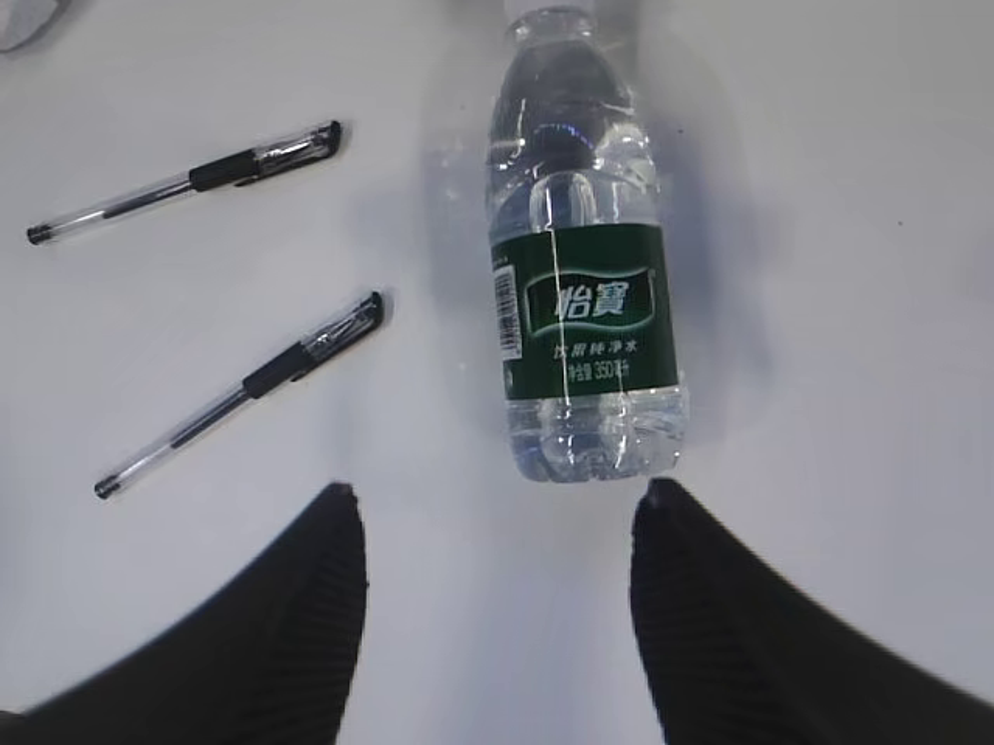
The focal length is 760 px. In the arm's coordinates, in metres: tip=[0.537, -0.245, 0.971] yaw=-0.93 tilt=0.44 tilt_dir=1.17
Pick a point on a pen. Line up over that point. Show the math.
Pen: pixel (312, 146)
Where the gripper would land: (572, 406)
Error right in the image ≈ -0.114 m
Error up in the image ≈ 0.096 m
Image right, in the arm's axes = (cos(yaw), sin(yaw)) = (cos(-0.93), sin(-0.93)) = (0.598, -0.802)
Image up, in the arm's axes = (-sin(yaw), cos(yaw)) = (0.802, 0.598)
Move = error right · image right + error up · image up = -0.114 · (0.598, -0.802) + 0.096 · (0.802, 0.598) = (0.009, 0.149) m
Goal = tip + move = (0.537, -0.245) + (0.009, 0.149) = (0.546, -0.096) m
Distance to move = √(0.009² + 0.149²) = 0.149 m
Lined up to begin with (within 0.02 m)? 0.149 ≥ 0.02, so no
